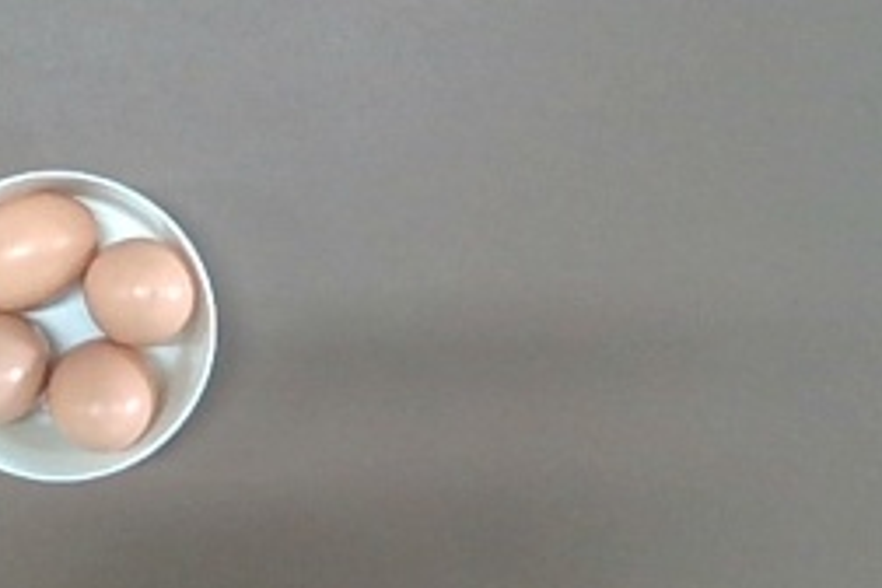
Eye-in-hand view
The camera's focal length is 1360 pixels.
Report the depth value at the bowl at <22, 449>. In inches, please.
20.6 in.
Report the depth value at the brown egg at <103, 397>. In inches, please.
20.1 in.
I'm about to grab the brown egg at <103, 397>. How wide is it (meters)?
0.042 m.
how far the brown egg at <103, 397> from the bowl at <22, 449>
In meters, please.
0.041 m.
